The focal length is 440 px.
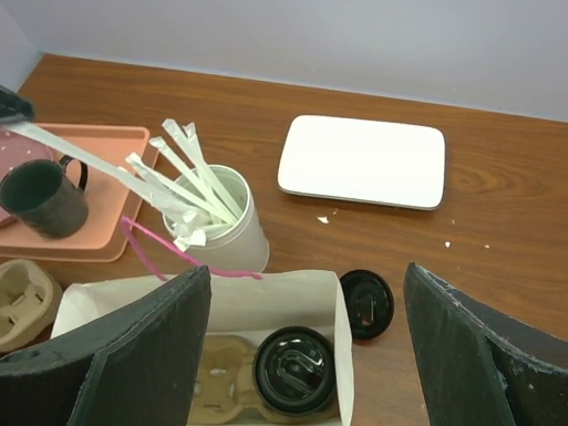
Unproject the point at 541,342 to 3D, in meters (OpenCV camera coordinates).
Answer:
(0.051, 0.026, 0.082)

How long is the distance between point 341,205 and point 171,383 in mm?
576

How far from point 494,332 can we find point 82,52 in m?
0.99

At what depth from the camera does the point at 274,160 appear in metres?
0.72

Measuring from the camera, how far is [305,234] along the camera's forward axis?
653 millimetres

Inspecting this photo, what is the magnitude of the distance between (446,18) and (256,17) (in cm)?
29.7

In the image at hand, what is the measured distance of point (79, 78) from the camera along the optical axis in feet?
2.88

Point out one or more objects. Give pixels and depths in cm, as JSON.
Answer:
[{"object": "bag", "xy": [268, 293], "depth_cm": 38.2}, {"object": "cup", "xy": [229, 232], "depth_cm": 49.4}, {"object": "coffee", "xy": [295, 369], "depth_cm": 43.3}]

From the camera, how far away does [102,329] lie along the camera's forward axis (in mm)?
93

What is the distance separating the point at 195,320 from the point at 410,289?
7.0 centimetres

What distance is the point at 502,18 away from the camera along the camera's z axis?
59.3cm

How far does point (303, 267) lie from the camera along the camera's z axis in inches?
24.70

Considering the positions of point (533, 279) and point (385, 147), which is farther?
point (385, 147)

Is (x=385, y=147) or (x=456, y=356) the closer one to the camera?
(x=456, y=356)

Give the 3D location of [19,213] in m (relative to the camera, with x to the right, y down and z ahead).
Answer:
(-0.353, 0.000, 0.599)

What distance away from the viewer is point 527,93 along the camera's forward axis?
0.68 m

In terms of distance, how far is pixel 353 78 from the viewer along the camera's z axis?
0.76 m

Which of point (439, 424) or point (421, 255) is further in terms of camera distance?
point (421, 255)
